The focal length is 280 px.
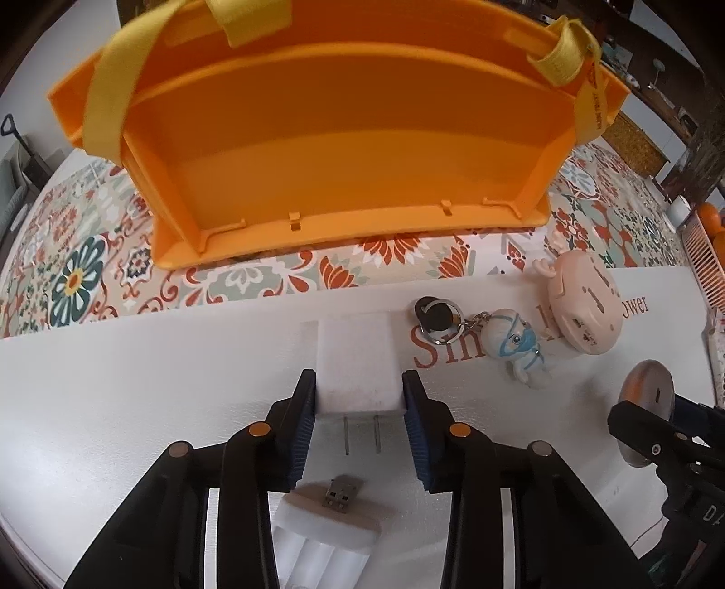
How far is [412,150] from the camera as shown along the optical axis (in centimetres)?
12.4

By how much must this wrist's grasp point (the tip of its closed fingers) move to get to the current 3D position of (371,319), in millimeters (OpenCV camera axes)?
(6, -29, 3)

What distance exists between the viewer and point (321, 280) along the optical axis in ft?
0.517

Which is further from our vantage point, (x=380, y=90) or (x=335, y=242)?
(x=335, y=242)

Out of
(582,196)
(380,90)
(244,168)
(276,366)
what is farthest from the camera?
(582,196)

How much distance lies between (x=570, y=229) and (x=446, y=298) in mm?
165

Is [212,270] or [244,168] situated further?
[212,270]

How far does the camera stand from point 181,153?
9.2 centimetres

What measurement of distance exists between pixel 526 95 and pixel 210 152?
152 mm

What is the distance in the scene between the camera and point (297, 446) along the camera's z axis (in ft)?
0.254

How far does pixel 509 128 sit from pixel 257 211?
0.148 metres

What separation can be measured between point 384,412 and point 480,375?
0.211 ft

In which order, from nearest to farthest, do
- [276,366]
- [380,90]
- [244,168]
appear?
[380,90], [244,168], [276,366]

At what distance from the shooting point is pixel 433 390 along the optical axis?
0.441 feet

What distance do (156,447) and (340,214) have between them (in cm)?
17.4

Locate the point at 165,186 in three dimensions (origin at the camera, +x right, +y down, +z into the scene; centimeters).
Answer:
(-9.0, -5.7, 9.7)

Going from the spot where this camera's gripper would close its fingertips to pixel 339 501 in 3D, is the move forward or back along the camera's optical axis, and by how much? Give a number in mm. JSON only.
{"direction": "back", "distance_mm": 25}

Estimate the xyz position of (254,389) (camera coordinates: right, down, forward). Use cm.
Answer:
(-5.3, 4.1, 13.0)

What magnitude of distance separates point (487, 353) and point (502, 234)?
9.6cm

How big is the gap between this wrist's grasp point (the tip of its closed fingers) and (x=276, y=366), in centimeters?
4.2

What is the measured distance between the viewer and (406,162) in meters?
0.131

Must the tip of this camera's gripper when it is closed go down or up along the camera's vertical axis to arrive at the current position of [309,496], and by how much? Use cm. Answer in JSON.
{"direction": "down", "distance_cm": 5.4}

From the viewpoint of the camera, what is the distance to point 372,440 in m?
0.123

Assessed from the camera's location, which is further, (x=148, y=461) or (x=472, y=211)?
(x=472, y=211)

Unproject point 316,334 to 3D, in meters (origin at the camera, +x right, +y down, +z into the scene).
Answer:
(-0.022, 0.013, 0.144)

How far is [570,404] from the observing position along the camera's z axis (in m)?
0.131

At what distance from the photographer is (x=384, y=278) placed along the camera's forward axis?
16.0cm
